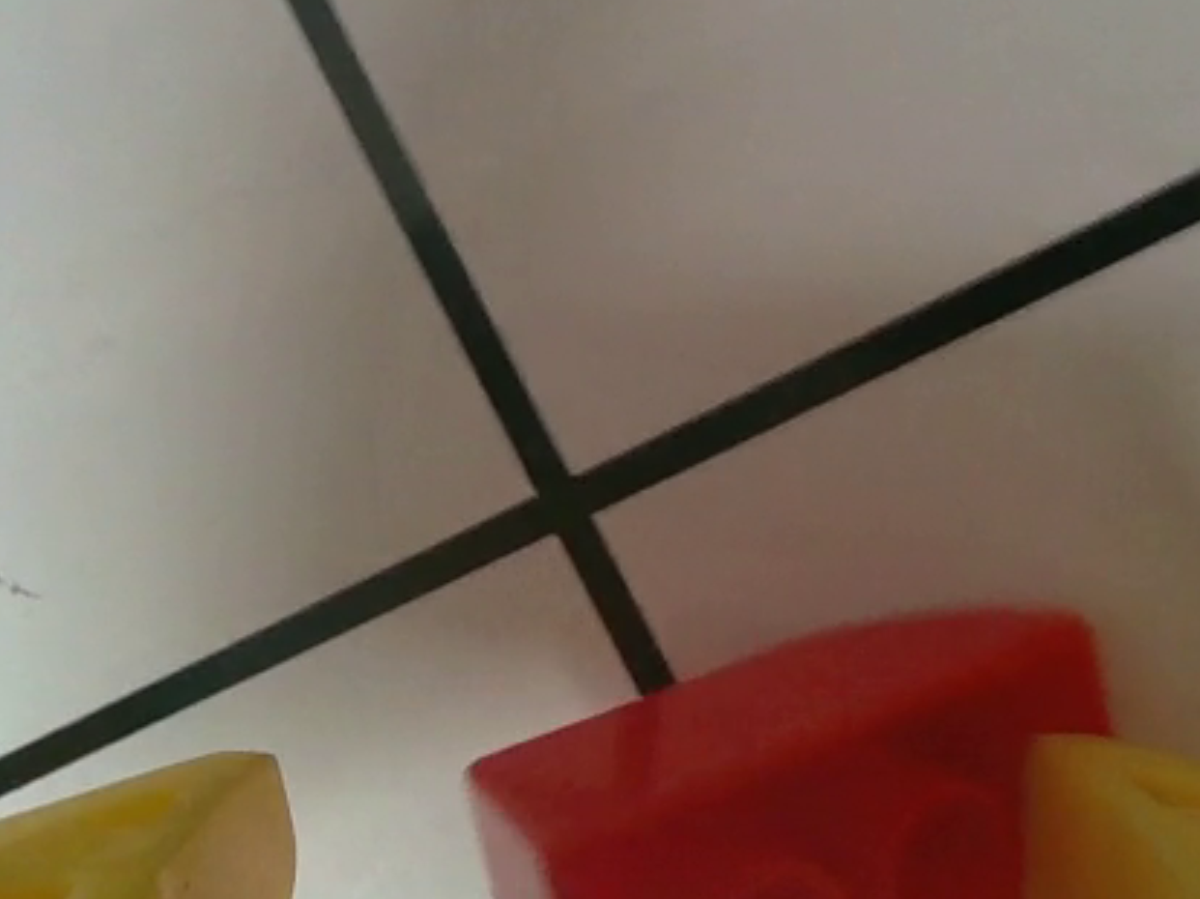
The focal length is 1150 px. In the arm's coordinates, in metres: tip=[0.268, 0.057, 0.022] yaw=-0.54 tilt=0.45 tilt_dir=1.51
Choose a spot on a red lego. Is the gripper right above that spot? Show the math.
Red lego: at (757, 862)
Where the gripper would land: (644, 806)
Error right in the picture: about 0.010 m
Error up in the picture: about 0.001 m
Picture right, in the arm's axes = (cos(yaw), sin(yaw)) = (cos(-0.54), sin(-0.54)) = (0.858, -0.514)
Picture up, in the arm's axes = (-sin(yaw), cos(yaw)) = (0.514, 0.858)
Move = error right * picture right + error up * picture up = 0.010 * (0.858, -0.514) + 0.001 * (0.514, 0.858) = (0.009, -0.004) m
Target = tip + move = (0.268, 0.057) + (0.009, -0.004) = (0.277, 0.053) m
Length of the move = sqrt(0.009^2 + (-0.004)^2) = 0.010 m
Lined up (within 0.02 m)? 0.010 < 0.02, so yes
